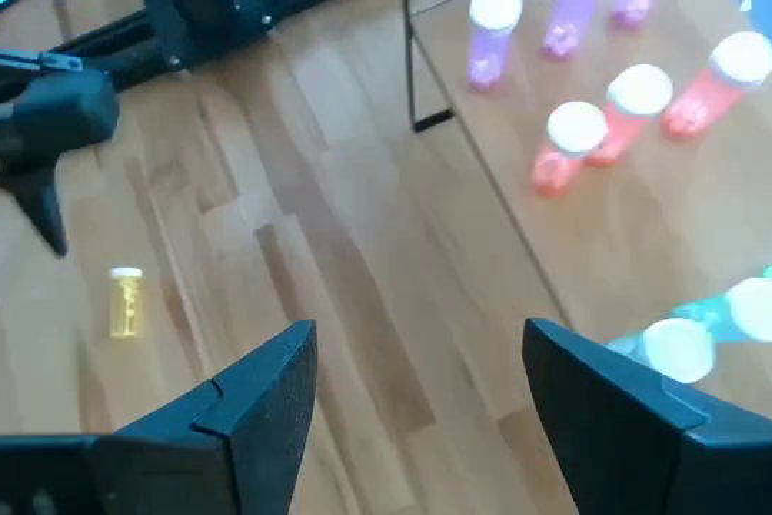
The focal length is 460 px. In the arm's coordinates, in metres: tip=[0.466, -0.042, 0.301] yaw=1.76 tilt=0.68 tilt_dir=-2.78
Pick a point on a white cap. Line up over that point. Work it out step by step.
White cap: pixel (766, 308)
Going straight down, the gripper lands at: (443, 386)
Gap right in the image ≈ 0.139 m
Gap up in the image ≈ 0.023 m
Image right, in the arm's axes = (cos(yaw), sin(yaw)) = (cos(1.76), sin(1.76)) = (-0.188, 0.982)
Image up, in the arm's axes = (-sin(yaw), cos(yaw)) = (-0.982, -0.188)
Move = gap right × image right + gap up × image up = 0.139 × (-0.188, 0.982) + 0.023 × (-0.982, -0.188) = (-0.049, 0.132) m
Target = tip + move = (0.466, -0.042) + (-0.049, 0.132) = (0.417, 0.090) m
Distance to move = √((-0.049)² + 0.132²) = 0.141 m
Lined up before moving (within 0.02 m)? 0.141 ≥ 0.02, so no
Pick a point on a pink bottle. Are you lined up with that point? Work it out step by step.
Pink bottle: pixel (744, 56)
Going straight down, the gripper lands at: (443, 386)
Gap right in the image ≈ 0.155 m
Gap up in the image ≈ 0.149 m
Image right, in the arm's axes = (cos(yaw), sin(yaw)) = (cos(1.76), sin(1.76)) = (-0.188, 0.982)
Image up, in the arm's axes = (-sin(yaw), cos(yaw)) = (-0.982, -0.188)
Move = gap right × image right + gap up × image up = 0.155 × (-0.188, 0.982) + 0.149 × (-0.982, -0.188) = (-0.175, 0.124) m
Target = tip + move = (0.466, -0.042) + (-0.175, 0.124) = (0.291, 0.082) m
Distance to move = √((-0.175)² + 0.124²) = 0.214 m
Lined up (within 0.02 m)? 0.214 ≥ 0.02, so no
